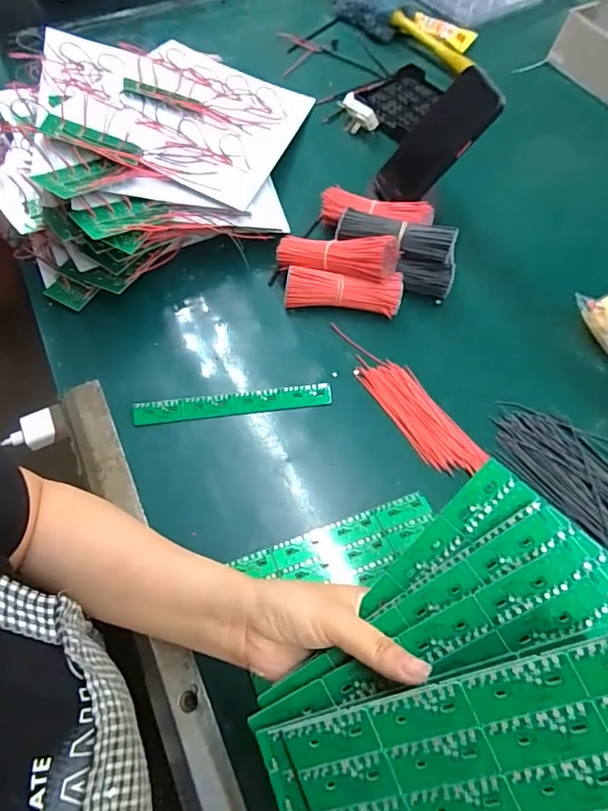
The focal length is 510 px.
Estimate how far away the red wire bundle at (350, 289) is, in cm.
53.7
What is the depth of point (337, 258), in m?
0.520
